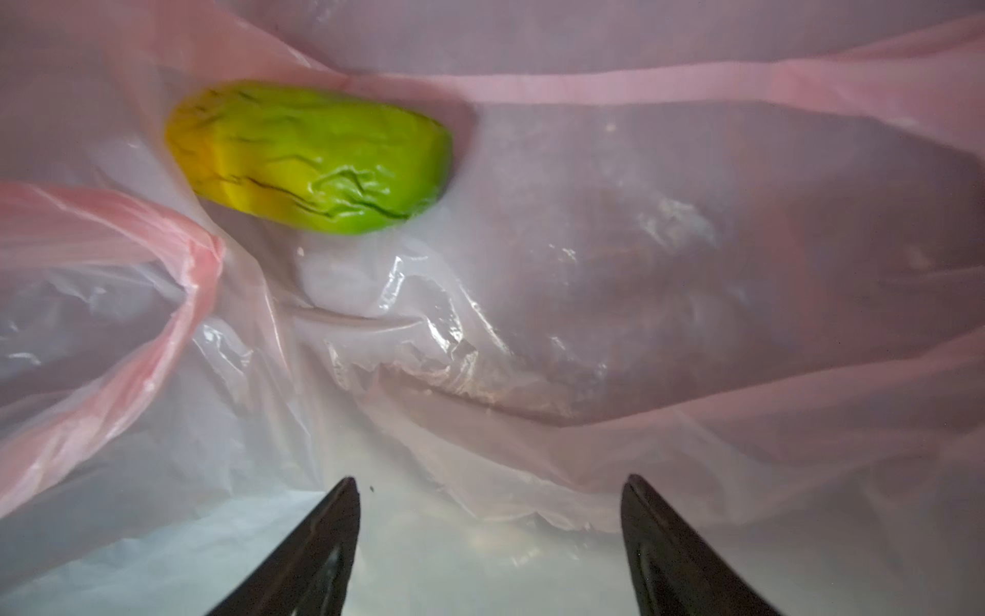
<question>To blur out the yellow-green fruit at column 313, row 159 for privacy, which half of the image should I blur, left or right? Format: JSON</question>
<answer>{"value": "left"}</answer>
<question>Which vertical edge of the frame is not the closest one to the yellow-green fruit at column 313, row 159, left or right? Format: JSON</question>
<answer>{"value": "right"}</answer>
